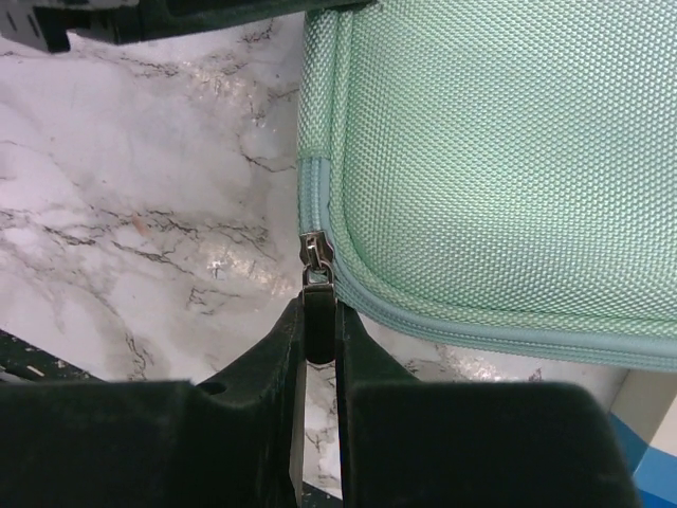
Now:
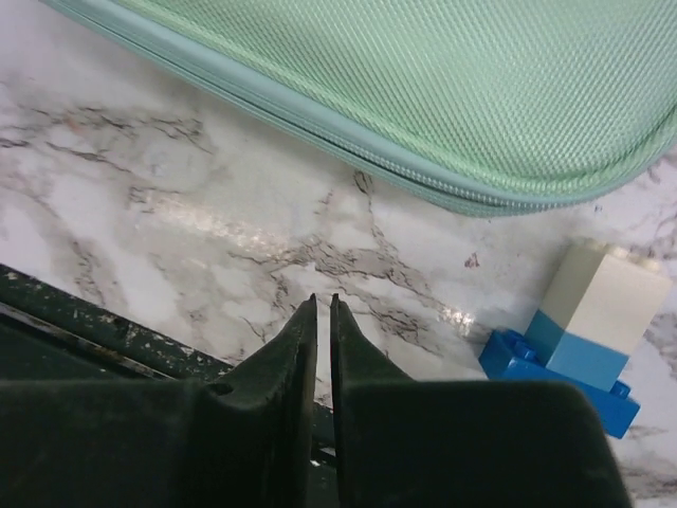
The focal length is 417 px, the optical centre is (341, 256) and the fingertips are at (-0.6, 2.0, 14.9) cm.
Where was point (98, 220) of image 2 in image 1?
[157, 319]
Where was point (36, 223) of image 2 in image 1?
[94, 319]
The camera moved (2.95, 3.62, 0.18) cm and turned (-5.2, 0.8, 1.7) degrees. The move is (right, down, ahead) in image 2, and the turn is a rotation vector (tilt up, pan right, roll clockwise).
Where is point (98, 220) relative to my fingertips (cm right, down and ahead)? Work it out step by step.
Match in image 1: (157, 319)
Lens distortion: small
With the camera's turn undone = (157, 319) rotated by (5.2, -0.8, -1.7) degrees = (153, 286)
Parallax in y = 286 - 220 = 66 px
Pixels from centre = 286 - 256 = 30 px
Depth = (focal length * move down - pixels from centre * move ahead) / parallax = (417 * 3.62 - 30 * 0.18) / 66 = (1509.54 - 5.4) / 66 = 1504.14 / 66 = 22.8 cm
Right of the camera ≈ -13.5 cm
Down from the camera ≈ -2.0 cm
Offset = (right, down, depth) - fingertips = (-13.5, -2.0, 22.8) - (-0.6, 2.0, 14.9) = (-12.9, -4.0, 7.9) cm
Is that point where the fingertips would close? no
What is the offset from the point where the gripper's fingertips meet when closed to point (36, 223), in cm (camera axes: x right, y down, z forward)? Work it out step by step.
Match in image 1: (94, 319)
Lens distortion: small
With the camera's turn undone = (94, 319) rotated by (5.2, -0.8, -1.7) degrees = (90, 288)
Parallax in y = 288 - 223 = 65 px
Pixels from centre = 288 - 256 = 32 px
Depth = (focal length * move down - pixels from centre * move ahead) / parallax = (417 * 3.62 - 32 * 0.18) / 65 = (1509.54 - 5.76) / 65 = 1503.78 / 65 = 23.1 cm
Right of the camera ≈ -17.2 cm
Down from the camera ≈ -1.8 cm
Offset = (right, down, depth) - fingertips = (-17.2, -1.8, 23.1) - (-0.6, 2.0, 14.9) = (-16.6, -3.8, 8.2) cm
Is that point where the fingertips would close? no
